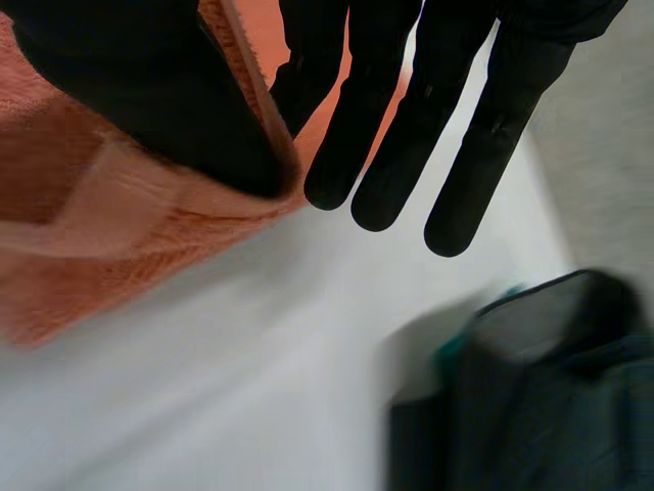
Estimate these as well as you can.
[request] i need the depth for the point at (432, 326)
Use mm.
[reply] approximately 311 millimetres
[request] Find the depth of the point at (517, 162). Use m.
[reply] approximately 0.546 metres
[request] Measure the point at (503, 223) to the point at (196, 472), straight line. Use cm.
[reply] approximately 39.9 centimetres
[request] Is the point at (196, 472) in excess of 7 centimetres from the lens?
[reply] yes
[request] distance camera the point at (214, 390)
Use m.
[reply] approximately 0.189 metres
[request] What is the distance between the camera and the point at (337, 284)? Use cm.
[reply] approximately 25.3 centimetres
